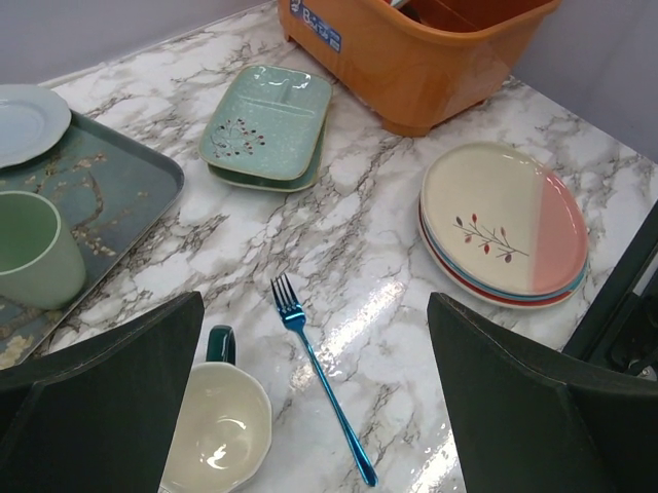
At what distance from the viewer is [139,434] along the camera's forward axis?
0.102 meters

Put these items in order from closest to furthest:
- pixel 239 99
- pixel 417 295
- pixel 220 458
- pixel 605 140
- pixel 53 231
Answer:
pixel 220 458
pixel 53 231
pixel 417 295
pixel 239 99
pixel 605 140

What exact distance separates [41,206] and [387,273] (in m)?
0.340

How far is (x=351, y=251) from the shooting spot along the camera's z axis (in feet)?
1.554

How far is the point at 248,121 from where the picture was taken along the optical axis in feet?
1.729

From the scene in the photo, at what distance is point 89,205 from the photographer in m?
0.456

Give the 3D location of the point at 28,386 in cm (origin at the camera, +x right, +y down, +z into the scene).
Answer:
(-5.1, 2.3, 6.7)

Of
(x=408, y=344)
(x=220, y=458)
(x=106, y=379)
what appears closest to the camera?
(x=106, y=379)

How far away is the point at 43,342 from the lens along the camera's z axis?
378mm

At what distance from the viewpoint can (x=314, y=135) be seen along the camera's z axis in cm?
50.7

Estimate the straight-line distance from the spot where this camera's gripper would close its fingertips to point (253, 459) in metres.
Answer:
0.161

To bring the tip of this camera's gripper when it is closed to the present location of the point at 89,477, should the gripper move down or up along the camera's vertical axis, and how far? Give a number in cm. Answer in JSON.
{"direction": "down", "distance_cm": 2.8}

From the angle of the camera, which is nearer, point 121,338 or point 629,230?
point 121,338

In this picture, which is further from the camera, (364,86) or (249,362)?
(364,86)

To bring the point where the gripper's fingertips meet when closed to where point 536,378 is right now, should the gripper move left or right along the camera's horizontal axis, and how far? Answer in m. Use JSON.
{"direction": "right", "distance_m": 0.043}

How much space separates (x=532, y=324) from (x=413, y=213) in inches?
7.45

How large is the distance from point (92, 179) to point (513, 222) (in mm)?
502

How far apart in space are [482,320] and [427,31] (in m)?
0.413

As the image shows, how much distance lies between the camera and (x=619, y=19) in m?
0.578

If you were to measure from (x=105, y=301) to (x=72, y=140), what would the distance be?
0.765 feet

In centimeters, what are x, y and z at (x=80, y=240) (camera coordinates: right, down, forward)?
(-27.1, -1.1, 43.1)

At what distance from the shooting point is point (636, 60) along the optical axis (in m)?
0.590

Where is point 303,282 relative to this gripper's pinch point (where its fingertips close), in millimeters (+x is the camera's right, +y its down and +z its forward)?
(-24, 16, 295)

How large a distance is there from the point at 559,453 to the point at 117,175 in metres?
0.527

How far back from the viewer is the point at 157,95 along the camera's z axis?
571 millimetres

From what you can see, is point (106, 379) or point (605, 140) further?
point (605, 140)

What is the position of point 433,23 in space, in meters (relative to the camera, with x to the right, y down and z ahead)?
(0.179, -0.404, 0.705)
